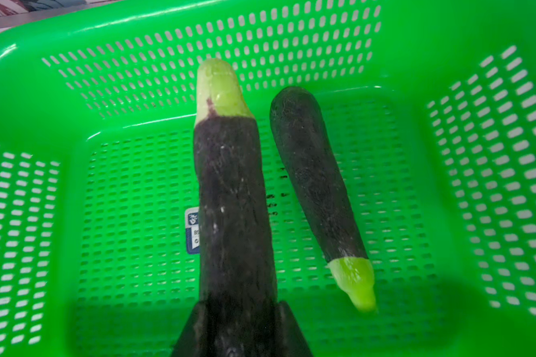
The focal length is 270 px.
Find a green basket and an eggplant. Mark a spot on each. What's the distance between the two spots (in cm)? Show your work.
Green basket: at (35, 297), depth ≈ 20.8 cm
Eggplant: at (298, 128), depth ≈ 19.9 cm
Gap in the image plane ≈ 23.4 cm
Depth gap = 20.8 − 19.9 = 0.9 cm
Straight-line distance = √(gap in the image plane² + depth gap²) = √(23.4² + 0.9²) = 23.4 cm
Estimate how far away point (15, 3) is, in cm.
35.8
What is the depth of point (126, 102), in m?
0.23
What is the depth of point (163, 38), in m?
0.19
